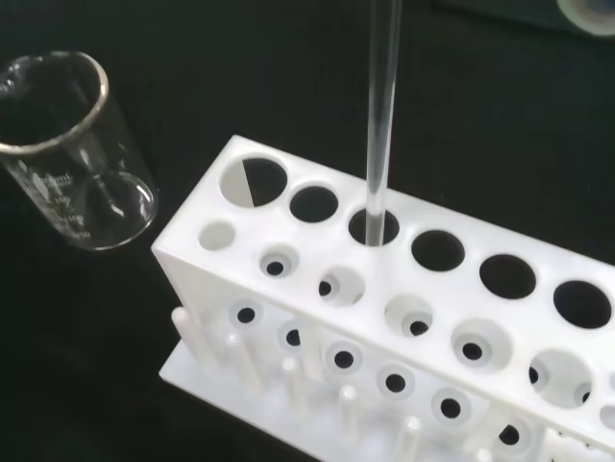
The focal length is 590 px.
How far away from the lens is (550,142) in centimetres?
38.8

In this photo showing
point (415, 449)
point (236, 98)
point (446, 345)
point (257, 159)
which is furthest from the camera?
point (236, 98)

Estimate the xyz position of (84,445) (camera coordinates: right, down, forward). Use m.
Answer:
(-0.114, 0.107, 0.298)

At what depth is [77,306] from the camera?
34.0 centimetres

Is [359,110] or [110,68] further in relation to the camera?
[110,68]

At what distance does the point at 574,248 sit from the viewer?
13.58 inches

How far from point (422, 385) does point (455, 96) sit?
0.699ft

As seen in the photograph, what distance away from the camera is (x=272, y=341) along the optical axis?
12.52 inches

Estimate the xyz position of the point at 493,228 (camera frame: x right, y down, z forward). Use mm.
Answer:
(77, -1, 249)

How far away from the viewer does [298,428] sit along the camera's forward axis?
292 millimetres

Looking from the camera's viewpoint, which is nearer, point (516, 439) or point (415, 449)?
point (415, 449)

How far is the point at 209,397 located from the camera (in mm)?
304

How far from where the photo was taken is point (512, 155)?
0.384 metres

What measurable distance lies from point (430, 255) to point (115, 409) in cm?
19.1

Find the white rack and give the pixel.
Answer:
(403,319)

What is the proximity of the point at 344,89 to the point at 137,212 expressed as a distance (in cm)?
17.2

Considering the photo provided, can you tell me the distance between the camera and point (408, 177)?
0.379 metres

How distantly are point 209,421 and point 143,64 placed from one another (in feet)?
0.912
